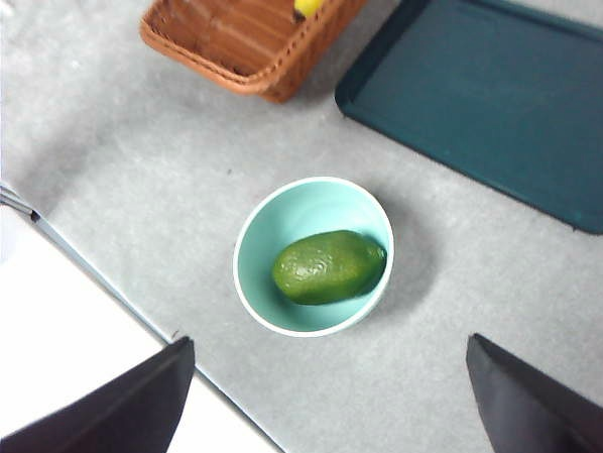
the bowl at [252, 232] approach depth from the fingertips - 222 mm
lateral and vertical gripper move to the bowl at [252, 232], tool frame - left 60 mm, then down 47 mm
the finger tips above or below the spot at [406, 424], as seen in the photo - above
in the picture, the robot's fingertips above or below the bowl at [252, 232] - below
